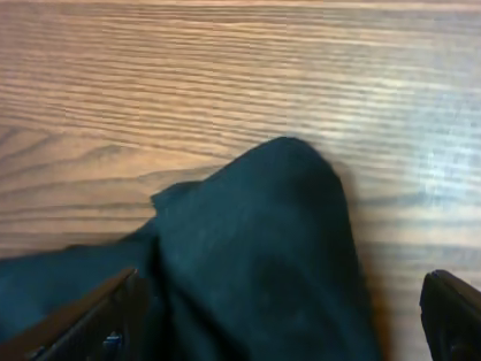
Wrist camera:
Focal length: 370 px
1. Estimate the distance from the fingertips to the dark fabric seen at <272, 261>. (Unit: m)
0.081m
